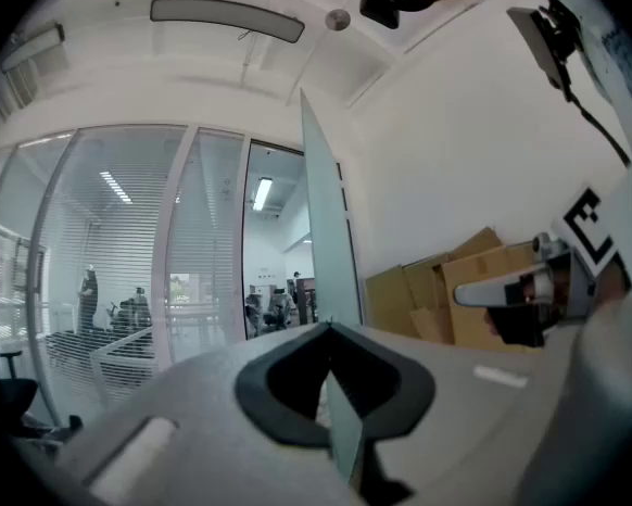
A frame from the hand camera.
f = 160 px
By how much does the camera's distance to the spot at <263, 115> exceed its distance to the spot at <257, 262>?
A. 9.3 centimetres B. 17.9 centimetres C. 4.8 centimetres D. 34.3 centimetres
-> B. 17.9 centimetres
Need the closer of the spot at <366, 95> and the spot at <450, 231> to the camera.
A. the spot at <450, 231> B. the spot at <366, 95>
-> A. the spot at <450, 231>
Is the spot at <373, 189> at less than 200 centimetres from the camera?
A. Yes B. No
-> A. Yes
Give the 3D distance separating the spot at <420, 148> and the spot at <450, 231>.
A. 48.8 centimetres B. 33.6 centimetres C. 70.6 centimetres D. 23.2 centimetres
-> C. 70.6 centimetres
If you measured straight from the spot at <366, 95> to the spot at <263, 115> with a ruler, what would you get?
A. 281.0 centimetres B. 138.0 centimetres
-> B. 138.0 centimetres
